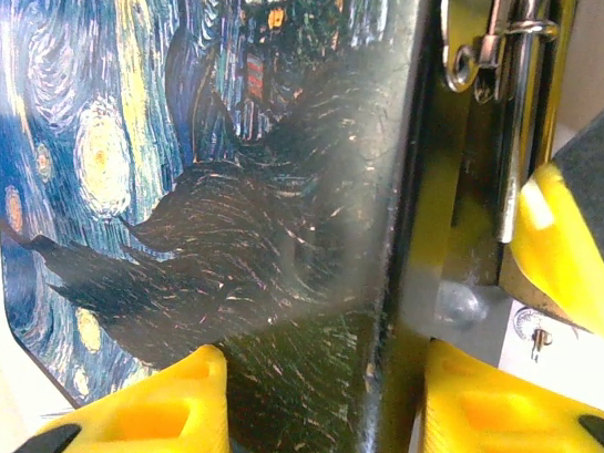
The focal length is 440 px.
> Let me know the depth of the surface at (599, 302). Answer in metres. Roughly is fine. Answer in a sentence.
From where the picture was taken, the surface at (599, 302) is about 0.06m away.
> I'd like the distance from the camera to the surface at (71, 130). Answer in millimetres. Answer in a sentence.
The surface at (71, 130) sits 120mm from the camera.
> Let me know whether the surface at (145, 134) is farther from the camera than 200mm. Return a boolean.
False
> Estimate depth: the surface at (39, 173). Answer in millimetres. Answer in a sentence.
Measured from the camera, the surface at (39, 173) is 140mm away.
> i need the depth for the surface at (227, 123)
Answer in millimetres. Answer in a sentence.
The surface at (227, 123) has a depth from the camera of 75mm.
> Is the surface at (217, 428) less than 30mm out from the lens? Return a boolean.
False
